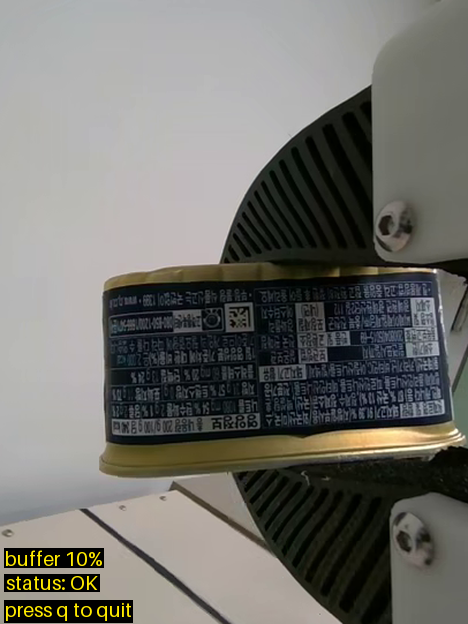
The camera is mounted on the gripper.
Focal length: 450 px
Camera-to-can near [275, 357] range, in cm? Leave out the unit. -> 10.4
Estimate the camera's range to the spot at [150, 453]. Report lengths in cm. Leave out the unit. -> 9.9
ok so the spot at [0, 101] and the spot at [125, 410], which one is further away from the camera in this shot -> spot at [0, 101]
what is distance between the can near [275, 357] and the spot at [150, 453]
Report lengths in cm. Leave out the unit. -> 3.5
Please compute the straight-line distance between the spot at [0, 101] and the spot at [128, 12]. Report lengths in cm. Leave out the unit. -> 22.2
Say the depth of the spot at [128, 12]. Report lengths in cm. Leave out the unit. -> 58.1
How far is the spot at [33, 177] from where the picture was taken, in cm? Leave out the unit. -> 53.1
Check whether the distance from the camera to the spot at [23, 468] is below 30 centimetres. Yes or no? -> No
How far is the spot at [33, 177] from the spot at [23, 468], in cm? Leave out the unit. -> 41.6
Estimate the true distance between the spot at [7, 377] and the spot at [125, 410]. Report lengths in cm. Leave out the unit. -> 56.3
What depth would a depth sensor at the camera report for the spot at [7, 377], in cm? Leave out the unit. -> 58.6
